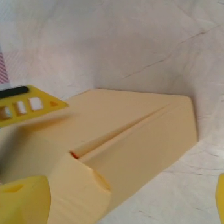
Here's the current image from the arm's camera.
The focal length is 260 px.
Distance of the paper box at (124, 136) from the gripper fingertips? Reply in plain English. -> 0.061 m from the fingertips.
